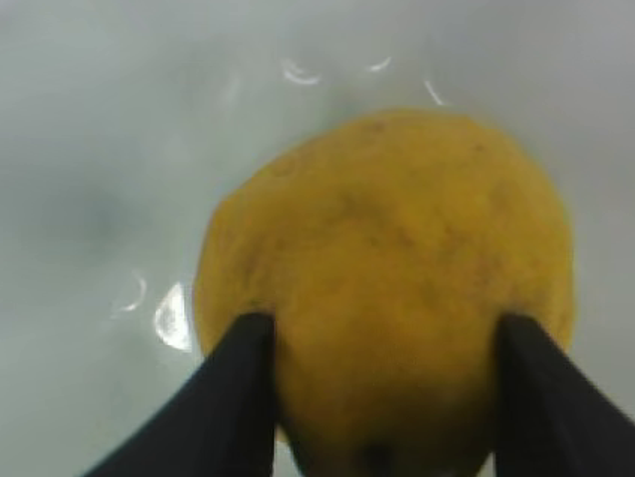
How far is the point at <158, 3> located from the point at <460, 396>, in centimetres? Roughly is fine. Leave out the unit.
16
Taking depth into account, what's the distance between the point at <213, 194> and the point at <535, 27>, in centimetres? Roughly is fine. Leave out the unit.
11
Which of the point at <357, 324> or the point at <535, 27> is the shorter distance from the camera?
point at <357, 324>
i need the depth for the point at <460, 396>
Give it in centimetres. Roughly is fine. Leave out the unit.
10
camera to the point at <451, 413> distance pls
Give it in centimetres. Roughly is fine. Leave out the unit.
10
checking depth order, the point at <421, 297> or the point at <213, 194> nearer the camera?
point at <421, 297>
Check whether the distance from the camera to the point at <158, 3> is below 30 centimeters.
yes
